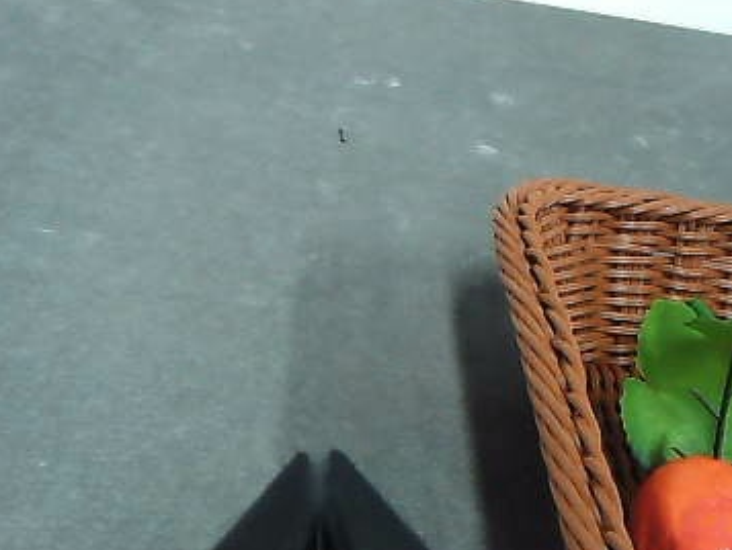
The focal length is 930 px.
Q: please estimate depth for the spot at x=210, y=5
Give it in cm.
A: From the viewpoint of this photo, the spot at x=210, y=5 is 61.0cm away.
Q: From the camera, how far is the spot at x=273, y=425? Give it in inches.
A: The range from the camera to the spot at x=273, y=425 is 11.9in.
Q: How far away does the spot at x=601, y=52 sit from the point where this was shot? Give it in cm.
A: The depth of the spot at x=601, y=52 is 66.7cm.
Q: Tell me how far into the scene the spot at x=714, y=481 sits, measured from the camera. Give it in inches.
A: From where the picture was taken, the spot at x=714, y=481 is about 9.4in away.
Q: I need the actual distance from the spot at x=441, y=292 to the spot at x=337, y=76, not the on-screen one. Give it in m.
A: The spot at x=441, y=292 and the spot at x=337, y=76 are 0.211m apart.
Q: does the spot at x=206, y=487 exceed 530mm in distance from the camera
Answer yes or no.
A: no
